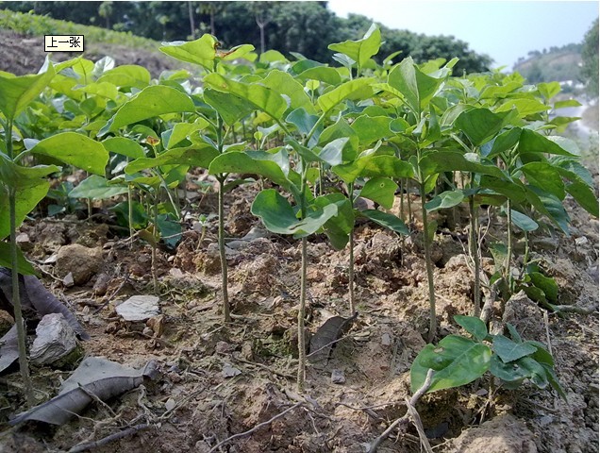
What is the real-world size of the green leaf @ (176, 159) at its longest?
Approx. 8.0 centimetres.
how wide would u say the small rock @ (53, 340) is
Approx. 3.6 centimetres.
